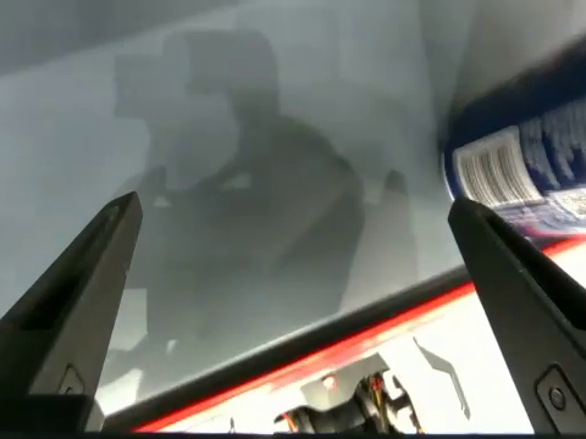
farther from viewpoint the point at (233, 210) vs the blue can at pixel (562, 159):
The point at (233, 210).
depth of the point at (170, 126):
0.148 meters.
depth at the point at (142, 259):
0.142 meters.
